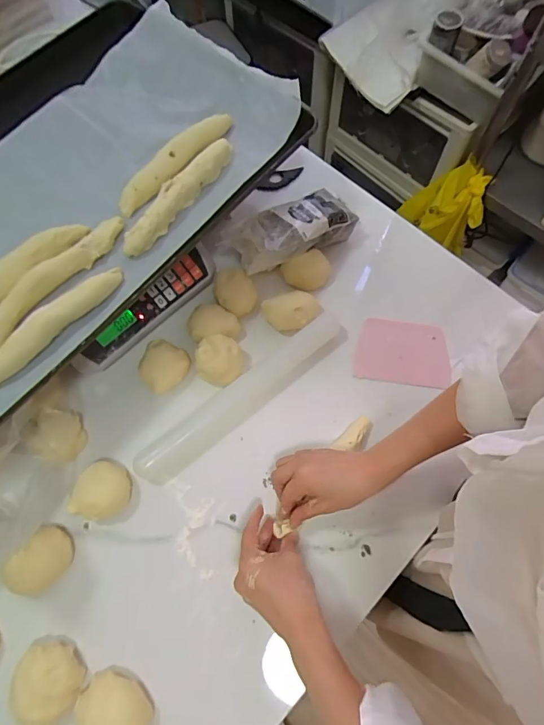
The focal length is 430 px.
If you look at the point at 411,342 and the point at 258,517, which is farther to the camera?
the point at 411,342

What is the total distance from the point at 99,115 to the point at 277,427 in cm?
50.1

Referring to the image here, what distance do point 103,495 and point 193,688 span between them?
22.5 cm

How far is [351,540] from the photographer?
0.500 m

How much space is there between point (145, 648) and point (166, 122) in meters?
0.672

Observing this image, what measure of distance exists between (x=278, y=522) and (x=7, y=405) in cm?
32.5

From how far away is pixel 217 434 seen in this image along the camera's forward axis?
54.0cm

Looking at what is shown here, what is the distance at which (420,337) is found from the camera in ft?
1.962

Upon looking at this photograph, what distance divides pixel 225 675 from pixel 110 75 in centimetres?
79.0

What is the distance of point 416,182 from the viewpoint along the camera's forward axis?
4.361 ft

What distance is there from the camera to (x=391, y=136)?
1.293 meters

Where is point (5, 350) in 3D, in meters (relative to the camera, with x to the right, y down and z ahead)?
(-0.282, -0.013, 0.449)

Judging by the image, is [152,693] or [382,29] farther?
[382,29]

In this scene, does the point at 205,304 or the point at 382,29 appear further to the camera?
the point at 382,29

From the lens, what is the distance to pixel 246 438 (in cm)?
54.3

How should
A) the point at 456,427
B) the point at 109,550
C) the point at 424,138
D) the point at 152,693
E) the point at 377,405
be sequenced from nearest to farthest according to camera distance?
1. the point at 456,427
2. the point at 152,693
3. the point at 109,550
4. the point at 377,405
5. the point at 424,138

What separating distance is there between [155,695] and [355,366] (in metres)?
0.437

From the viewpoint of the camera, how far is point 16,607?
19.04 inches

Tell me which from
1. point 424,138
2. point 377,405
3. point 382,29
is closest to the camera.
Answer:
point 377,405

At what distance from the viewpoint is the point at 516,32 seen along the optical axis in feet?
3.235

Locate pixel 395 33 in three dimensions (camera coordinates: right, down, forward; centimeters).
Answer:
(32.6, -87.0, 112.3)

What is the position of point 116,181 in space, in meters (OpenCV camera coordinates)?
(-0.212, -0.248, 0.580)

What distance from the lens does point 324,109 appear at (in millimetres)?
1375
